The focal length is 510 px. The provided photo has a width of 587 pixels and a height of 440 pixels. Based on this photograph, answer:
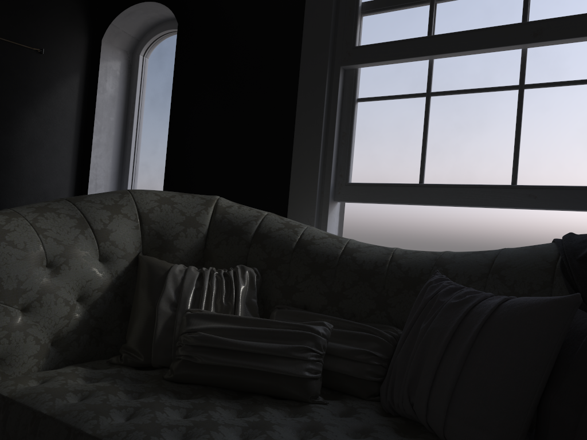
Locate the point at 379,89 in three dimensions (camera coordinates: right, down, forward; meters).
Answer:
(0.45, -0.74, 2.68)

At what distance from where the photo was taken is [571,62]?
7.23 ft

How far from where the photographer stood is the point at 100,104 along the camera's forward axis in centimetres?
401

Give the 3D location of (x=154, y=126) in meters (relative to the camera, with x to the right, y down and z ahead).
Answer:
(-1.12, -0.84, 4.11)

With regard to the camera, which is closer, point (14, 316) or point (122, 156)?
point (14, 316)

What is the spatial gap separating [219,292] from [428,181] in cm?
119

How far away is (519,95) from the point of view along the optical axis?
230 cm

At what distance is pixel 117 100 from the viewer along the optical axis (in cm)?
415

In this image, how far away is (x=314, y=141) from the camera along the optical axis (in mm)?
2741

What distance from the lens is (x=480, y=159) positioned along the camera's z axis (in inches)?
93.9

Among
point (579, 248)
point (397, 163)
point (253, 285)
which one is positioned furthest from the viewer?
point (397, 163)

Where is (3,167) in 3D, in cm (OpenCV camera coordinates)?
(-200, -44, 351)

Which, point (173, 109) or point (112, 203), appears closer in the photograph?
point (112, 203)

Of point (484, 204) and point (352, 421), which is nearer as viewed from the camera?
point (352, 421)

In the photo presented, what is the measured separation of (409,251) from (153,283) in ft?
3.32

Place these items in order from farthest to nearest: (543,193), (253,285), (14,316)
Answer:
(543,193) > (253,285) > (14,316)

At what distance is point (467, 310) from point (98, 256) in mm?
1403

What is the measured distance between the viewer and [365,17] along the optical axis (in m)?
2.69

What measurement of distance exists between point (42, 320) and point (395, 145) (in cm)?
180

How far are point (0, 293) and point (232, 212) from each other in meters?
0.99

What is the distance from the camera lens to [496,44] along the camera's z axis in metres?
2.30

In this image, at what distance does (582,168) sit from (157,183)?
2984 millimetres

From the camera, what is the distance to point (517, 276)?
167cm
